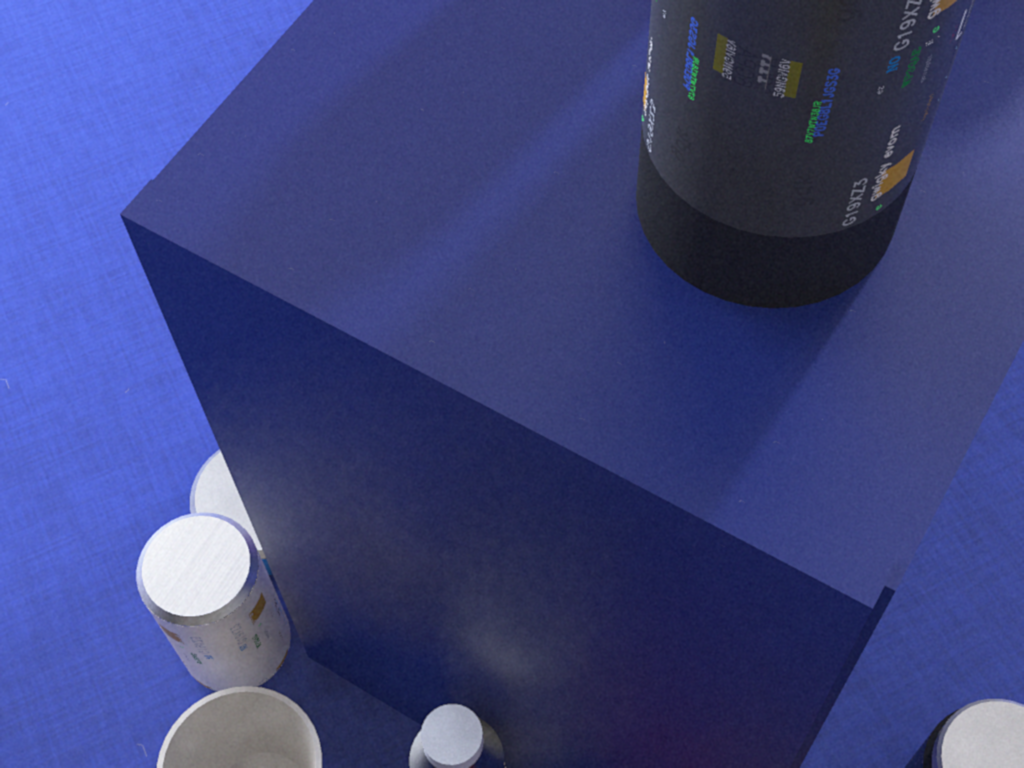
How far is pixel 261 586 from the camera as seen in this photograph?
2.662 ft

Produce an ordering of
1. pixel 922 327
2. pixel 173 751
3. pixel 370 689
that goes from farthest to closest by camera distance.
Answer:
pixel 370 689
pixel 173 751
pixel 922 327

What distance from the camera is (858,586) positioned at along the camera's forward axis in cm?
43.3

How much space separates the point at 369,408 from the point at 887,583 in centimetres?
18.9

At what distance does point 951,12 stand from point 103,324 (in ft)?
2.474

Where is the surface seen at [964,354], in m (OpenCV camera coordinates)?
(0.144, -0.009, 0.471)

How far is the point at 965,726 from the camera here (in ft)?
2.461

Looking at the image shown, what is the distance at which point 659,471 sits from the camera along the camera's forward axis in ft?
1.486

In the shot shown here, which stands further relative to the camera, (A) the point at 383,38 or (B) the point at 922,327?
(A) the point at 383,38

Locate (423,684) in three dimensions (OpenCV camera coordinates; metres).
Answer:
(-0.047, 0.161, 0.795)

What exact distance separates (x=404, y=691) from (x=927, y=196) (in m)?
0.452

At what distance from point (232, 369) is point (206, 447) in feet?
1.371

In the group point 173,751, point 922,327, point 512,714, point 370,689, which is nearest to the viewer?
point 922,327

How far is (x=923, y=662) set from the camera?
0.889m

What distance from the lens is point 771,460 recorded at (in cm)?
45.4

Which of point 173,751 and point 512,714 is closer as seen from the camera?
point 512,714

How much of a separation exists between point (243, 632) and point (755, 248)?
461 mm

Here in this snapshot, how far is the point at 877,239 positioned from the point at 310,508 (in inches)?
11.57

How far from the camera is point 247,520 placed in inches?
35.69

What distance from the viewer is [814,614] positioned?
455mm

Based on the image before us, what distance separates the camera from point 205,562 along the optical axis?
79.9 cm

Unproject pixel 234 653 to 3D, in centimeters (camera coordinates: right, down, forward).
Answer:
(-15.6, 15.1, 83.2)
